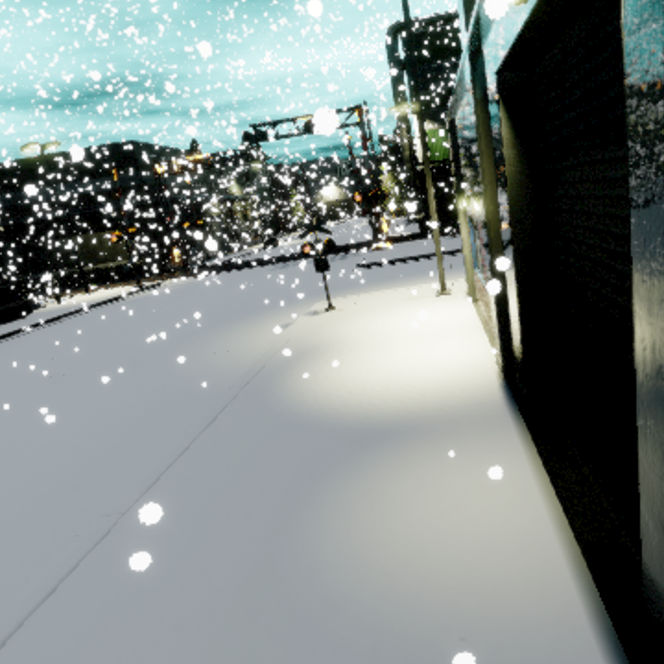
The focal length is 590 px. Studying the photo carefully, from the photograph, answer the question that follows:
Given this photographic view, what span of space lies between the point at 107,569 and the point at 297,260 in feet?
128

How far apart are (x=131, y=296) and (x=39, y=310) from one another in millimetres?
5158

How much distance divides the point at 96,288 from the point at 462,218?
3702 centimetres

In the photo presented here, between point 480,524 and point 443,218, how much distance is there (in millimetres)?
42485

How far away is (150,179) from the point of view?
56318 mm

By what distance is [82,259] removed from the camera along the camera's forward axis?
51530 mm

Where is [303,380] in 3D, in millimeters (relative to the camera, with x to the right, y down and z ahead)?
(-503, 1011, 11767)

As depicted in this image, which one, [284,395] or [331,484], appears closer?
[331,484]

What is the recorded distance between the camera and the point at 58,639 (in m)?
5.12

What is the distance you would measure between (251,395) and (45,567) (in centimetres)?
507

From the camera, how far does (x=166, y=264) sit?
5577 cm

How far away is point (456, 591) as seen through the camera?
452 cm

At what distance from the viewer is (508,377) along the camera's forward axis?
9380 mm

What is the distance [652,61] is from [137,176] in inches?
2184

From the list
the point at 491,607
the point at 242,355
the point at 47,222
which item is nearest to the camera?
the point at 491,607

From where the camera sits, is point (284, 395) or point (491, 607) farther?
point (284, 395)

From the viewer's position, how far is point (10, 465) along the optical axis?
1098cm

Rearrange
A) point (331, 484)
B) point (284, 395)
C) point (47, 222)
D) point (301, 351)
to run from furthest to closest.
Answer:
1. point (47, 222)
2. point (301, 351)
3. point (284, 395)
4. point (331, 484)

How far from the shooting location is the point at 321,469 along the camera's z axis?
7.44m

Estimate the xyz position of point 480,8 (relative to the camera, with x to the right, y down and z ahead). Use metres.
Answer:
(1.63, -3.41, 6.54)

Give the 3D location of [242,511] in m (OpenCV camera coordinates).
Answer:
(-0.99, 2.07, 6.73)

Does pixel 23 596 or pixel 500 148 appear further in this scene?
pixel 500 148

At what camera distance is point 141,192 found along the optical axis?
5427 cm
